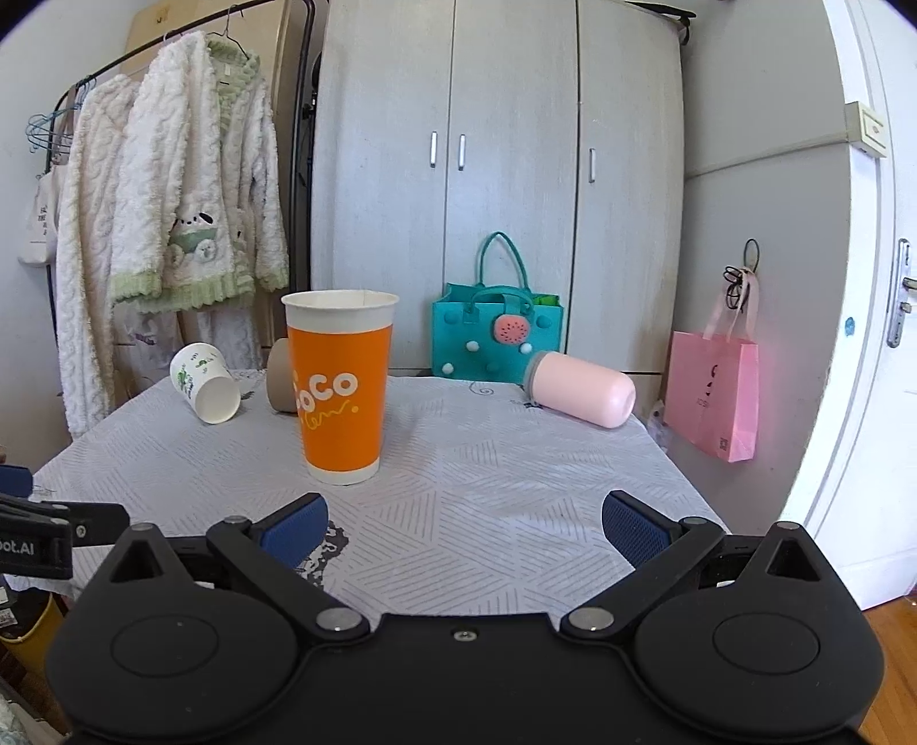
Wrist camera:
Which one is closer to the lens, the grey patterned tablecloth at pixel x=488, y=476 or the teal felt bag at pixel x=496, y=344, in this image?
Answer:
grey patterned tablecloth
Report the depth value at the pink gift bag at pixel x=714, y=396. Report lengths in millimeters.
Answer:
860
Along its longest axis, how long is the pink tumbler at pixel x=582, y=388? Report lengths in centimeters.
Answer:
12.4
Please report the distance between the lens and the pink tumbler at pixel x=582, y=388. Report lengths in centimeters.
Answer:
43.3
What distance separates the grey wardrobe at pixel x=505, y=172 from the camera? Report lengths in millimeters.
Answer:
1002
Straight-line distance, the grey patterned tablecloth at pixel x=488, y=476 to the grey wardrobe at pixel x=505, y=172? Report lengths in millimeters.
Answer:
939
